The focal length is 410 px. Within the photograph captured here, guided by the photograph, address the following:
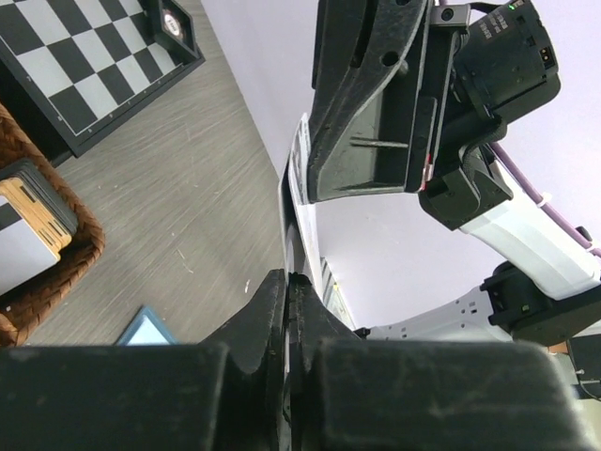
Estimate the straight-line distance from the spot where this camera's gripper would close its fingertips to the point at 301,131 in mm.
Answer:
56

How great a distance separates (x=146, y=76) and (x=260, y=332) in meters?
0.45

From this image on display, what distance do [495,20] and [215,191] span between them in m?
0.43

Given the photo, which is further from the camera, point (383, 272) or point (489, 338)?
point (383, 272)

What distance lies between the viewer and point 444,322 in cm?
53.5

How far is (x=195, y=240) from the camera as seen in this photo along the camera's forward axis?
52.5 centimetres

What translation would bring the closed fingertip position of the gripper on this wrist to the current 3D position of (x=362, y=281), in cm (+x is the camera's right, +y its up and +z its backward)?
(15.0, -11.2, -80.5)

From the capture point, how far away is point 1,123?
0.833 feet

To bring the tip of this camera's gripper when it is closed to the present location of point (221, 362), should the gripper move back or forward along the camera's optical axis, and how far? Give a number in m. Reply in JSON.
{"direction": "back", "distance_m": 0.113}

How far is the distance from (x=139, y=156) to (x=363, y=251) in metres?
0.57

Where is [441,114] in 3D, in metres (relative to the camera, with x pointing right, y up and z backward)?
(0.075, 0.059, -0.218)

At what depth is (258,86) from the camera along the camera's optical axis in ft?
2.56

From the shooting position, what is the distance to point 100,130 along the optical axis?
0.37 metres

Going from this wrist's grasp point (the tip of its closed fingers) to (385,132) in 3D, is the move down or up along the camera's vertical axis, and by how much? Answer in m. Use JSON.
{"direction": "up", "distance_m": 0.067}

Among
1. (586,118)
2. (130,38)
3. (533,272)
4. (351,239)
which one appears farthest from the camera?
(351,239)

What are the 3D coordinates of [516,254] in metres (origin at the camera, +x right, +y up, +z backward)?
(0.207, -0.027, -0.391)

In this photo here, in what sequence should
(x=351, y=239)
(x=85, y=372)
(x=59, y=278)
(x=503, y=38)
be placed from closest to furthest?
(x=85, y=372) → (x=503, y=38) → (x=59, y=278) → (x=351, y=239)

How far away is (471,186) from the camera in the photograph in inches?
12.41

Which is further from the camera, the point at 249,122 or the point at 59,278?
the point at 249,122

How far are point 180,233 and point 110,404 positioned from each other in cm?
49.1

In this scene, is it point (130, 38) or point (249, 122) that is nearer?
point (130, 38)

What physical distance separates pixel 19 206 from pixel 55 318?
0.386 feet

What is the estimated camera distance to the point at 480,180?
1.069 ft

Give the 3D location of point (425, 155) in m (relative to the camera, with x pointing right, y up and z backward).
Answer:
(0.065, 0.036, -0.212)

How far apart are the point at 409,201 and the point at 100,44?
0.62 metres

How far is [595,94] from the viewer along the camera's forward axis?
0.67 metres

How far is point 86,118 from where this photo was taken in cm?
36.3
